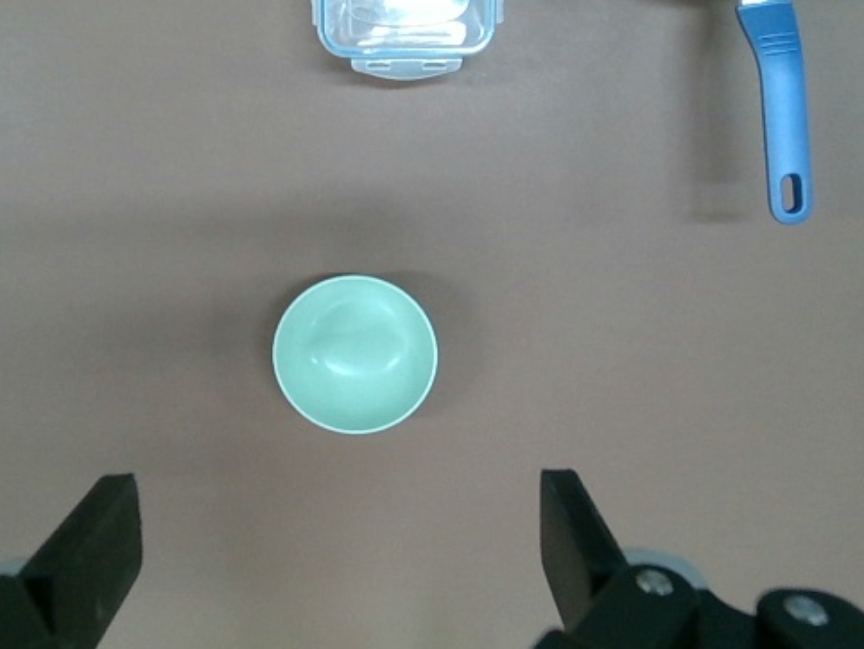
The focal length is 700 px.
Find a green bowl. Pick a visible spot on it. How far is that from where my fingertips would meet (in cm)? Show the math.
Where the fingertips would meet: at (340, 484), depth: about 16.4 cm
Green bowl: at (355, 345), depth: about 61.5 cm
Ahead = object depth - fingertip depth = 61.5 - 16.4 = 45.1 cm
Right of the fingertips: about -1.6 cm
Down from the fingertips: about 4.0 cm
Total distance = sqrt(ahead^2 + right^2 + down^2) = sqrt(45.1^2 + (-1.6)^2 + 4.0^2) = 45.3 cm
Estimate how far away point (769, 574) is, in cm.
63.7
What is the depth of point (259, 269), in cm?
61.3
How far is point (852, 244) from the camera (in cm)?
59.2
